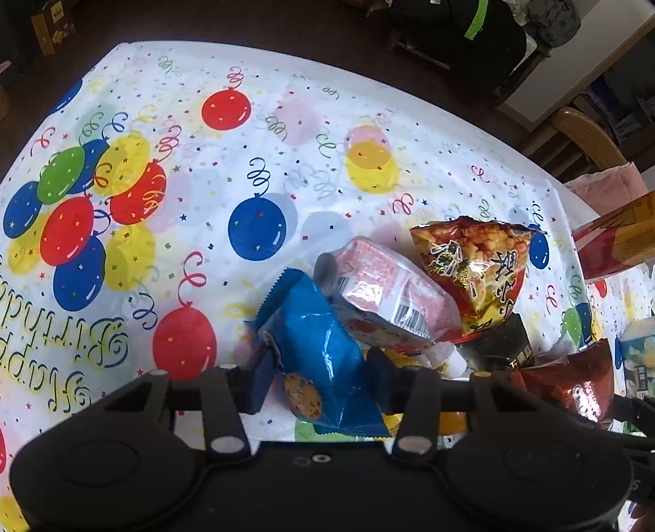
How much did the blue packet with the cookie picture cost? I can't tell what it cost, since no price can be seen in the photo.
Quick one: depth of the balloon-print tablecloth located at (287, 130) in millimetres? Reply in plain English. 236 mm from the camera.
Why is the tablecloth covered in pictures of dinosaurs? It isn't; the tablecloth is printed with colourful balloons, streamers and confetti.
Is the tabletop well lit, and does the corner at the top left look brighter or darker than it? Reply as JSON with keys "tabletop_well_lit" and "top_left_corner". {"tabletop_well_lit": true, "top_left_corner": "darker"}
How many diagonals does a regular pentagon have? A regular pentagon has five diagonals.
